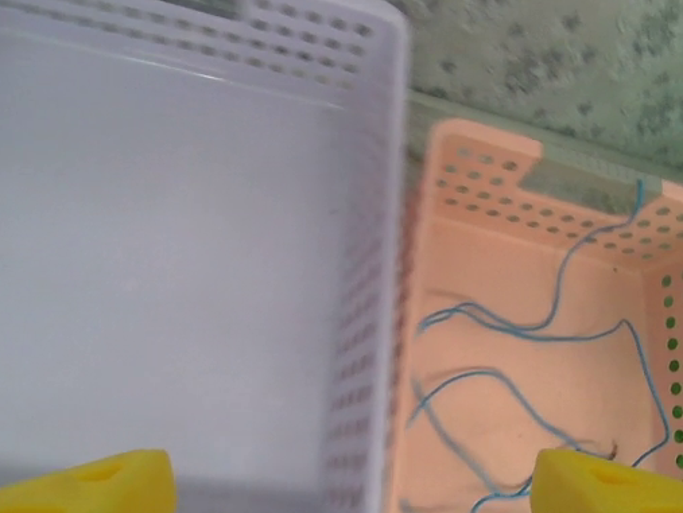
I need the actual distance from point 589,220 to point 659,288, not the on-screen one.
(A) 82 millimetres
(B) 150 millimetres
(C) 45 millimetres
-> A
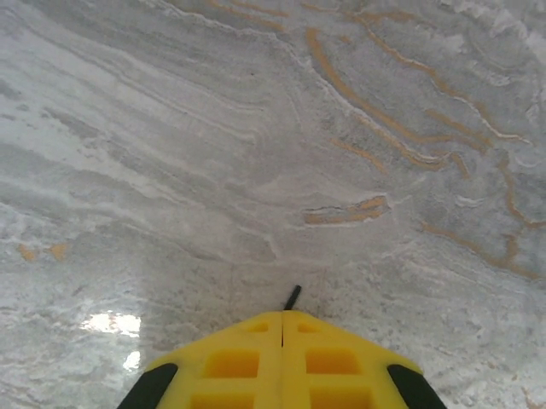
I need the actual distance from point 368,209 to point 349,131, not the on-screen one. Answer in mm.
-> 22 millimetres
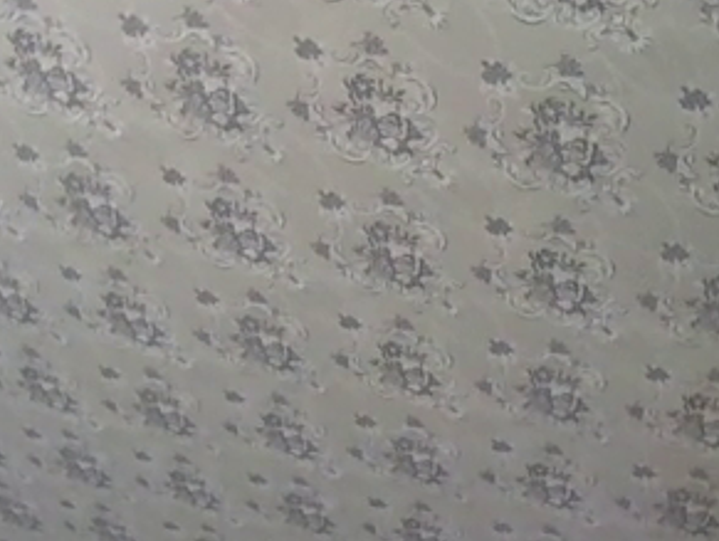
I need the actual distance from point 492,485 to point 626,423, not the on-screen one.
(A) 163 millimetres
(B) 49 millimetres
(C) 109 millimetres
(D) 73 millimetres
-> C
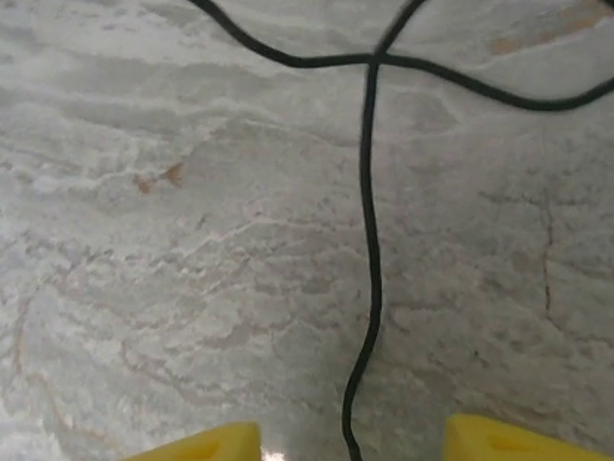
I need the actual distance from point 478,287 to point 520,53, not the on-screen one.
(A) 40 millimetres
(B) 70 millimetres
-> A
